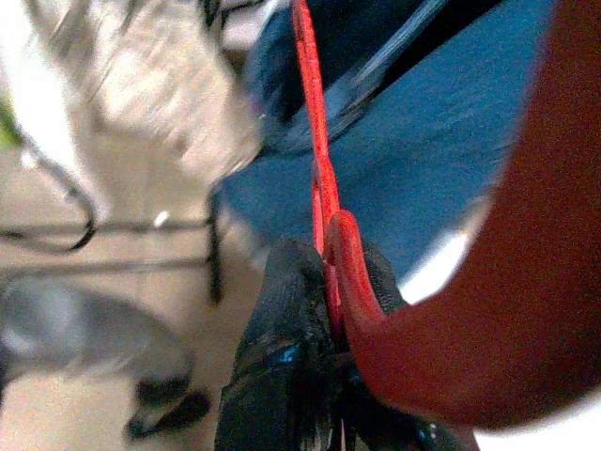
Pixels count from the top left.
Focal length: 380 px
Judging by eye, the point at x=269, y=289 is 0.072 m from the camera.
Measured in 3D, the distance from the point at x=423, y=391 to the point at x=269, y=289 is 0.031 m.
The estimated depth of the point at x=423, y=391 from the camera is 0.054 m.
Judging by eye, the point at x=313, y=335 is 0.062 m from the camera.
In camera coordinates, the point at x=314, y=272 has a depth of 0.076 m.
